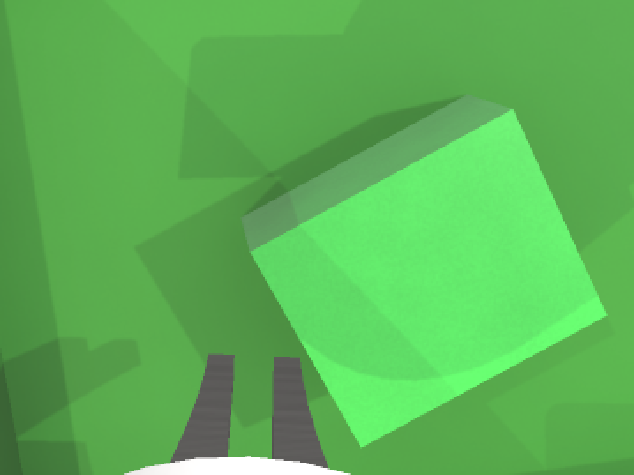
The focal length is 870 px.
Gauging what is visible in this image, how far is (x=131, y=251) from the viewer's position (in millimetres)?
195

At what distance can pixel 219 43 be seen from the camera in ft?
0.611

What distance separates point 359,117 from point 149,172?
4.8 centimetres

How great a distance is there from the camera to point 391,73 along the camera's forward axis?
19.3cm

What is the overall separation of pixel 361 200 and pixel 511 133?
3.2 cm

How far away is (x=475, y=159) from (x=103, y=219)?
82mm

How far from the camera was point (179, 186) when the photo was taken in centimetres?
19.3

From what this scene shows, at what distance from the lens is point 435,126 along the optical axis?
0.186 meters

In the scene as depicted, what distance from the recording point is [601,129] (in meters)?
0.204

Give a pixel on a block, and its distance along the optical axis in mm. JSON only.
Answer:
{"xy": [424, 265], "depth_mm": 176}

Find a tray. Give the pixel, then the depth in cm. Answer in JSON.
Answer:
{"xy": [265, 71], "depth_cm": 18.9}

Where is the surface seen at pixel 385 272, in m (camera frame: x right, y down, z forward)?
(0.014, 0.007, 0.175)

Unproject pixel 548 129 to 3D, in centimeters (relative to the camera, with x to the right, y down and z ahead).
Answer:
(5.3, -2.5, 20.2)

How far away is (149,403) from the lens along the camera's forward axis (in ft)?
0.674

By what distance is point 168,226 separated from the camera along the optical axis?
0.640 feet
